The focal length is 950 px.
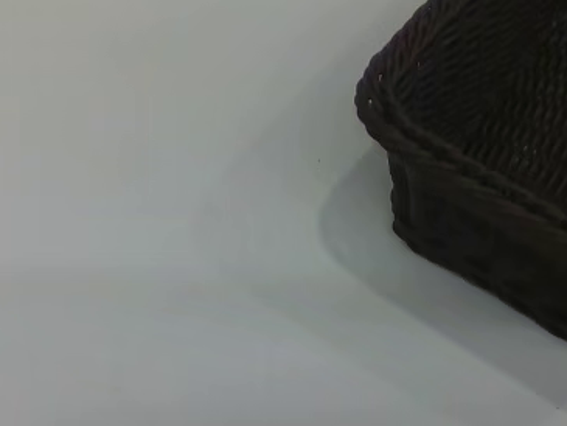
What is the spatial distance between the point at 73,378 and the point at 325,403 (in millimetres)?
119

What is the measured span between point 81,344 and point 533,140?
267mm

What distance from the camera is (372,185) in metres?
0.520

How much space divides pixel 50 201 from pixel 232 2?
0.183 meters

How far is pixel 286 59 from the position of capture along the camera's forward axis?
57.7 cm

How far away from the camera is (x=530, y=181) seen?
20.14 inches

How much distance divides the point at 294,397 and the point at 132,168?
162 millimetres

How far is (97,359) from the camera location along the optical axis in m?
0.452

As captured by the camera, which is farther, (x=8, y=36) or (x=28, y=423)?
(x=8, y=36)

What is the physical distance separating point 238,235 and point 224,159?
5.2 centimetres

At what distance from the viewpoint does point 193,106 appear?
551 millimetres

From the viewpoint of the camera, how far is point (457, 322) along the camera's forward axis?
46.9 cm

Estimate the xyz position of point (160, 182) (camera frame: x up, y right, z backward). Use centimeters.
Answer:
(1.6, -6.6, -51.8)

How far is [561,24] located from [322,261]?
0.224 meters

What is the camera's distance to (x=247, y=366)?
45.2 centimetres

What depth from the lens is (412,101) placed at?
18.07 inches

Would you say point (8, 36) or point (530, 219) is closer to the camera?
point (530, 219)

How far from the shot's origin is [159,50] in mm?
578

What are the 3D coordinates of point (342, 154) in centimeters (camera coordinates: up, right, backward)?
(3.2, 3.3, -53.3)

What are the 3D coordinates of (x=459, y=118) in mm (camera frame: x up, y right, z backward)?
(51, 96, -523)
